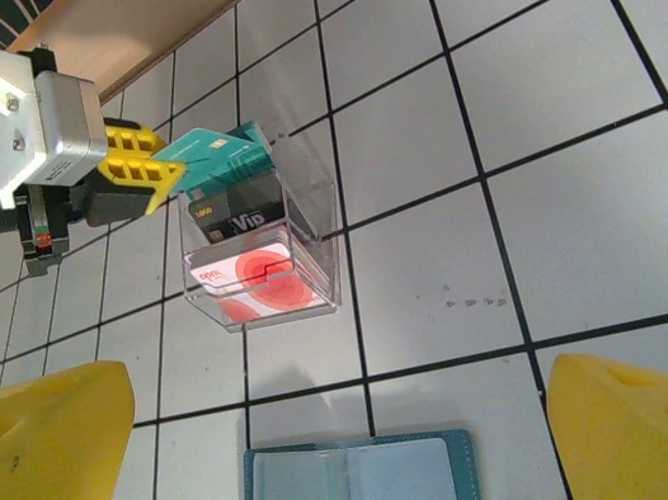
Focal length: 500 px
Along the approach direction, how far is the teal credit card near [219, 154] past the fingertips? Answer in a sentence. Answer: Counting only the direction the gripper points, the teal credit card near [219, 154] is ahead of the jaw tips by 9.6 in.
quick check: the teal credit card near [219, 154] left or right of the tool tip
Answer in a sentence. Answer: The teal credit card near [219, 154] is positioned to the gripper's left.
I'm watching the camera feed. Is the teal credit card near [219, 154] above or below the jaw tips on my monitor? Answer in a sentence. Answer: In the shot, the teal credit card near [219, 154] is above the jaw tips.
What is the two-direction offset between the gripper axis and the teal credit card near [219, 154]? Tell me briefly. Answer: You'd move 2.9 in left and 1.9 in down.
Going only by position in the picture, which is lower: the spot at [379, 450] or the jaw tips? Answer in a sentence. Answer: In the picture, the spot at [379, 450] appears lower than the jaw tips.
